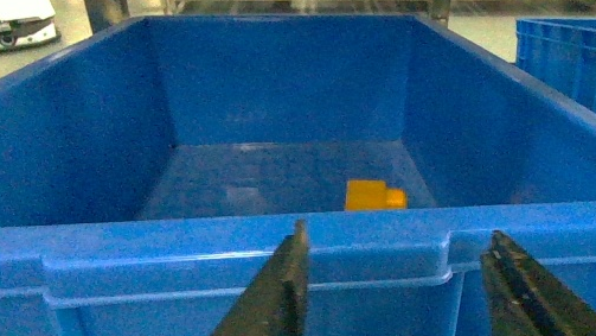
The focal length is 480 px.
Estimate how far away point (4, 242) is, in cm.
14.5
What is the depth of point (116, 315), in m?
0.153
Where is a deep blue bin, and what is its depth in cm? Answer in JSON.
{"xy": [133, 188], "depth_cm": 47.6}
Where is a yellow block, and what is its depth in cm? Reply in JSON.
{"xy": [365, 195], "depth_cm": 42.1}
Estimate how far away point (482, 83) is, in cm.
37.8
